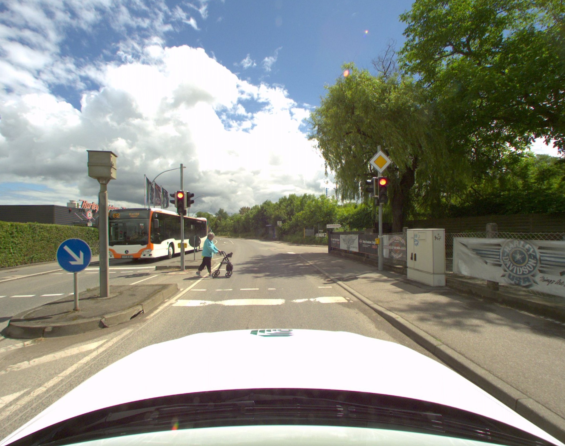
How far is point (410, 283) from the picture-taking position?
21.9 ft

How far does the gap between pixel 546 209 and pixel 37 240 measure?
25301mm

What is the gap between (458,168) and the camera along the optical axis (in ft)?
49.2

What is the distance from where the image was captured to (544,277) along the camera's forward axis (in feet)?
14.0

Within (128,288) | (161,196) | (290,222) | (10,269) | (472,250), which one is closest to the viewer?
(472,250)

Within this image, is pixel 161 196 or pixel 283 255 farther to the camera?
pixel 161 196

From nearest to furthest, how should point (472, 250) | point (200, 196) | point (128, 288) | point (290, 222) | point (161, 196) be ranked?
point (472, 250), point (128, 288), point (161, 196), point (290, 222), point (200, 196)

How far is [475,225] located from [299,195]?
119ft

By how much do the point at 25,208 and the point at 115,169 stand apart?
27.4m

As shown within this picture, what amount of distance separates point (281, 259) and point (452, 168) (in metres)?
10.9

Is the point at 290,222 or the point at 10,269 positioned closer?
the point at 10,269

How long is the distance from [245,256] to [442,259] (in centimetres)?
1148

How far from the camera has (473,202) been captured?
1859cm

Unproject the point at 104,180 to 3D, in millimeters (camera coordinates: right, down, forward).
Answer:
(-3171, -737, 4460)

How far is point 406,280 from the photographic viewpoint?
23.4ft

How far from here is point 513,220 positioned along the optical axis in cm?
1477

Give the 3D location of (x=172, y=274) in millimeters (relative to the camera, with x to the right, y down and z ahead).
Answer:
(-4056, 1893, 9267)

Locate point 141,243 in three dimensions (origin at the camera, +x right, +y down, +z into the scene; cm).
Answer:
(-738, 104, 1305)

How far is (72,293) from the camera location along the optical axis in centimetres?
639

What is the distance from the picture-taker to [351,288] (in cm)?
673

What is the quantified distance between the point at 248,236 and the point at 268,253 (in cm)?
5673

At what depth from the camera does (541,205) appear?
13.3m

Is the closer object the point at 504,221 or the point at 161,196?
the point at 504,221
